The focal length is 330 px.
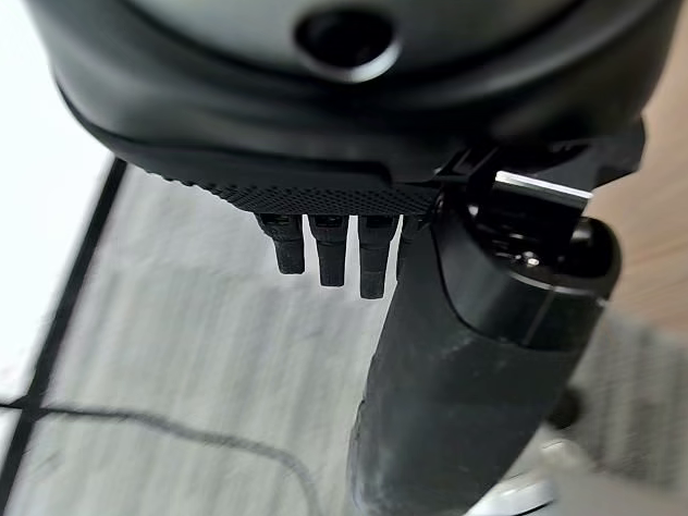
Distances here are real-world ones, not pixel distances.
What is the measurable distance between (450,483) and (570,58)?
0.278ft

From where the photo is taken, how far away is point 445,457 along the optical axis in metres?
0.070

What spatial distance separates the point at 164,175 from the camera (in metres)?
0.066

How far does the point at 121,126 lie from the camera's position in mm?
55

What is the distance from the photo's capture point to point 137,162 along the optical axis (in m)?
0.063

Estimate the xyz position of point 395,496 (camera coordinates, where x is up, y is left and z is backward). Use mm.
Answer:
(-61, -13, -81)

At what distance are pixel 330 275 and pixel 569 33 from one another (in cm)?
13.8

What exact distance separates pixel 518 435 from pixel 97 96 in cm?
9.4

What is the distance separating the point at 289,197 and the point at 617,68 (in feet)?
0.202

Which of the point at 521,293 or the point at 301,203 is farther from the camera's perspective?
the point at 301,203

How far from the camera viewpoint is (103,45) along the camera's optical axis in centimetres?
4.5

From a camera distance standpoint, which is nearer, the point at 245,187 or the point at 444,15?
the point at 444,15

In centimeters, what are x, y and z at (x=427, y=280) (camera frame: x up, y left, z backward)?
(-0.4, -1.6, -6.1)

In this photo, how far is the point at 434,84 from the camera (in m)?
0.045

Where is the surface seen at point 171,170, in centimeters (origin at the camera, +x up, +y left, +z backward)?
(1.6, 3.2, -6.4)

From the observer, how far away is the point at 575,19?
38 mm

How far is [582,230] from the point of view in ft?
0.193

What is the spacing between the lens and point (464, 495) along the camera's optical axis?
0.076 metres

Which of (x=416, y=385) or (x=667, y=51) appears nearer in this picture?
(x=667, y=51)

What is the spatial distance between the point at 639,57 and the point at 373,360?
0.074 metres
